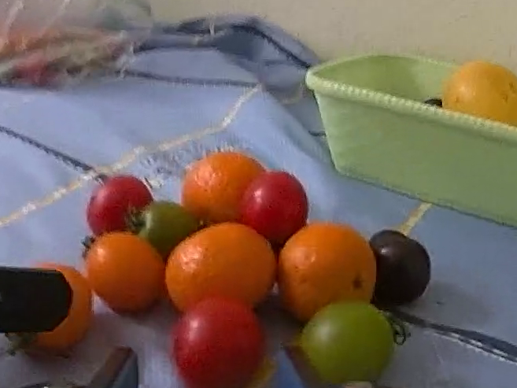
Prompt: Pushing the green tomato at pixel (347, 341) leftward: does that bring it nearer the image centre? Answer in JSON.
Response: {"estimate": "yes"}

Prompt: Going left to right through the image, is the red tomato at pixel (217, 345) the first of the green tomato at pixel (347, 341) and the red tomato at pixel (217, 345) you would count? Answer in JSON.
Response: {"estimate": "yes"}

